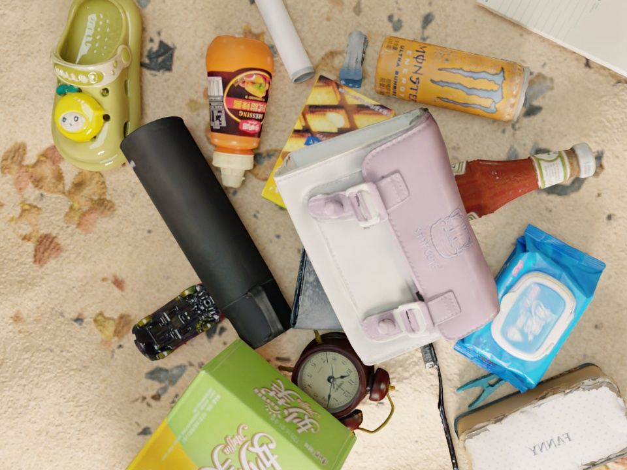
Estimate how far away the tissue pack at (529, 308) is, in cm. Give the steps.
Edges: (567, 244), (491, 373)
Real span across the view ≈ 15.1 cm
Span in pixels = sqrt((567 - 491)^2 + (373 - 244)^2) = 150 px
Focal length ≈ 600 px
Distance from the camera = focal length * real span / span in pixels = 600 * 15.1 / 150 = 60.4 cm
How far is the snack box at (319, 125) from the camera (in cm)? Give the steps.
Edges: (347, 86), (284, 208)
Real span across the view ≈ 14.1 cm
Span in pixels = sqrt((347 - 284)^2 + (208 - 86)^2) = 137 px
Distance from the camera = focal length * real span / span in pixels = 600 * 14.1 / 137 = 61.8 cm
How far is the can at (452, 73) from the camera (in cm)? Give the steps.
Edges: (376, 62), (525, 94)
Real span across the view ≈ 15.1 cm
Span in pixels = sqrt((525 - 376)^2 + (94 - 62)^2) = 152 px
Distance from the camera = focal length * real span / span in pixels = 600 * 15.1 / 152 = 59.6 cm
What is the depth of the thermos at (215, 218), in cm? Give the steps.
Edges: (145, 124), (274, 339)
Real span across the view ≈ 25.1 cm
Span in pixels = sqrt((274 - 145)^2 + (339 - 124)^2) = 251 px
Distance from the camera = focal length * real span / span in pixels = 600 * 25.1 / 251 = 60.0 cm
